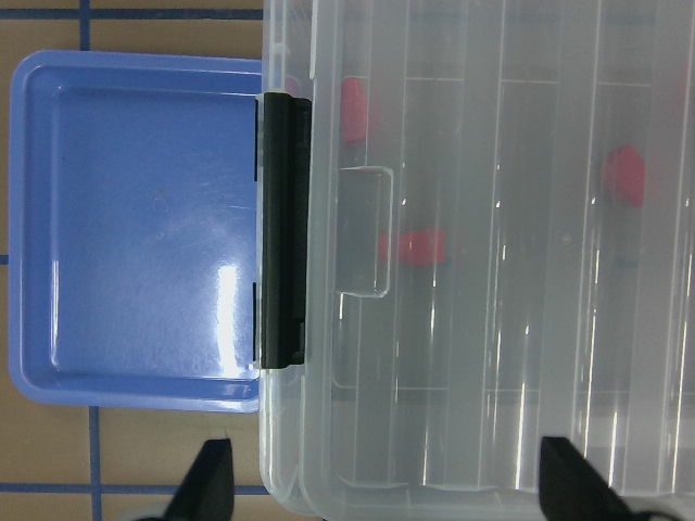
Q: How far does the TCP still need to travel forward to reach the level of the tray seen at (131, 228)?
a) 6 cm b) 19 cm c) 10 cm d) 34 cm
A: d) 34 cm
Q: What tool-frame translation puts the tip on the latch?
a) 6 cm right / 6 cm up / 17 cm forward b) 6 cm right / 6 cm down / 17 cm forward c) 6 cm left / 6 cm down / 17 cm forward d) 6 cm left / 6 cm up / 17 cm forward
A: d) 6 cm left / 6 cm up / 17 cm forward
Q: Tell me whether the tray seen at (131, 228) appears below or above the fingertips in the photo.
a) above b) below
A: a) above
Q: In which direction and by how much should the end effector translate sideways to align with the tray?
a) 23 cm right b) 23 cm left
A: b) 23 cm left
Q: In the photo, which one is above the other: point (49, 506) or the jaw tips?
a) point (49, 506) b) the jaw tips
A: b) the jaw tips
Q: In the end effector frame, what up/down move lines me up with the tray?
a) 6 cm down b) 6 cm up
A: b) 6 cm up
